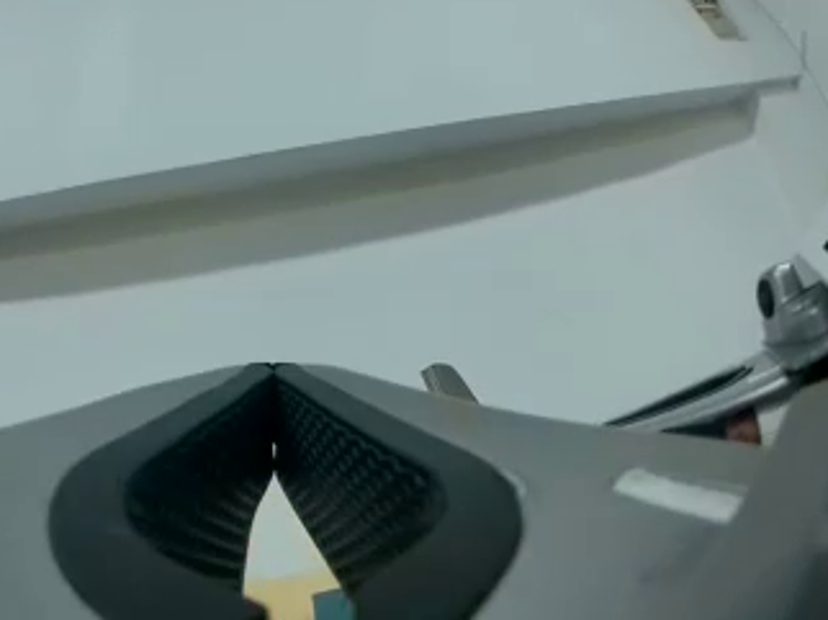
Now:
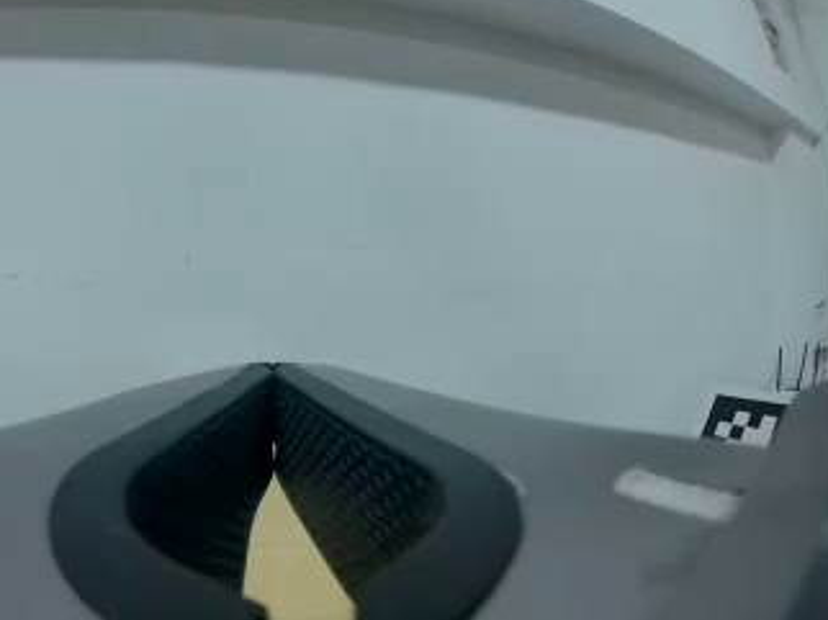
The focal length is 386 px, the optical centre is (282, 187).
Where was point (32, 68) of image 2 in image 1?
[30, 307]
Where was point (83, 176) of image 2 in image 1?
[84, 388]
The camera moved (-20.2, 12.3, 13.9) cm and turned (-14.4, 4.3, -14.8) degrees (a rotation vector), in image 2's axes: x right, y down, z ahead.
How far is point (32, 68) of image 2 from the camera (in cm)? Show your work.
Same point in image 1: (30, 307)
Lens distortion: too large to triangulate
Depth ≈ 56.7 cm
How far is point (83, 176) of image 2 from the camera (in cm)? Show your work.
Same point in image 1: (84, 388)
Lens distortion: too large to triangulate
Depth ≈ 55.4 cm
